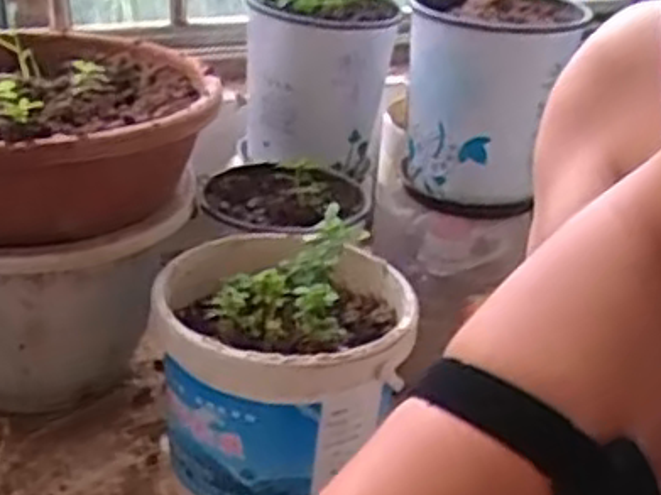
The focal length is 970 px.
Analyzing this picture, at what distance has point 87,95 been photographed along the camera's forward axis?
0.86 m

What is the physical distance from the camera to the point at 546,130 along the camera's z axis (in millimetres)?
603

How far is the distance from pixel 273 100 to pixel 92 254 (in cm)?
28.1

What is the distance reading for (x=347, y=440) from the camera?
72.6cm

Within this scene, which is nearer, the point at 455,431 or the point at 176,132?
the point at 455,431

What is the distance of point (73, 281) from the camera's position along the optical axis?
793 mm

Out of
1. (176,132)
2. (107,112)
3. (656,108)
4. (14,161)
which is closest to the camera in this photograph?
(656,108)

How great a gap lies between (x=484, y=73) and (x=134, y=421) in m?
0.44

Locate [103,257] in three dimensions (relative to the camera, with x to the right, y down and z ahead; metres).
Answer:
(-0.178, 0.008, 0.763)

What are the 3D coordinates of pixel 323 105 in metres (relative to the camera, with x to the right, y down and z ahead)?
(-0.007, -0.138, 0.964)

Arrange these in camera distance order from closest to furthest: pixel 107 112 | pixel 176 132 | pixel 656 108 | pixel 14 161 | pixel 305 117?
pixel 656 108, pixel 14 161, pixel 176 132, pixel 107 112, pixel 305 117

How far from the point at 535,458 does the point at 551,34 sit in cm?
58.7

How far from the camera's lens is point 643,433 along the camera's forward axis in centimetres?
35.3

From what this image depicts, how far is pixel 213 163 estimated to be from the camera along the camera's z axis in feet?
3.78

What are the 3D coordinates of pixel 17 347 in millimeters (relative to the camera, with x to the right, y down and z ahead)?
(-263, 84, 807)

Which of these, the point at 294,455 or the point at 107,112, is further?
the point at 107,112

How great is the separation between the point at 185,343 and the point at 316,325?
113mm

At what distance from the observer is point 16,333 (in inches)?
31.44

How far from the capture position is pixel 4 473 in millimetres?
804

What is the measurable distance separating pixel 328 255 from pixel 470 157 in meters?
0.20

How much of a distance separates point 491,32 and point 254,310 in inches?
12.31

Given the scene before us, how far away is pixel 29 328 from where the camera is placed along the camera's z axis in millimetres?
797

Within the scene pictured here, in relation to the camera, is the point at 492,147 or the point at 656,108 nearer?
the point at 656,108
